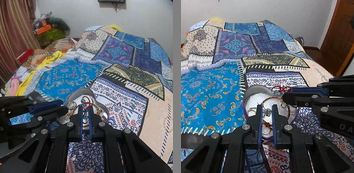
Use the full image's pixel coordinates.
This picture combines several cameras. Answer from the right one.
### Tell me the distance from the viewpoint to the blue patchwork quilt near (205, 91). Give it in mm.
The distance from the camera to the blue patchwork quilt near (205, 91) is 190 mm.

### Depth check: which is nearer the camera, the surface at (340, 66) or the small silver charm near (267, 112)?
The nearer to the camera, of the surface at (340, 66) and the small silver charm near (267, 112), is the small silver charm near (267, 112).

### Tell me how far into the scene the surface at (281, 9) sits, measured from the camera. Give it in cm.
The z-distance from the camera to the surface at (281, 9) is 114.5 cm.

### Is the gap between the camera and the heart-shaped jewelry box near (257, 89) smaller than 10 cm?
No.

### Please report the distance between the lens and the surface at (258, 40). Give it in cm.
Measured from the camera, the surface at (258, 40) is 55.9 cm away.

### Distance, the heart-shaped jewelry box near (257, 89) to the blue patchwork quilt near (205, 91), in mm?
Measured in 3D, the distance from the heart-shaped jewelry box near (257, 89) to the blue patchwork quilt near (205, 91) is 115 mm.

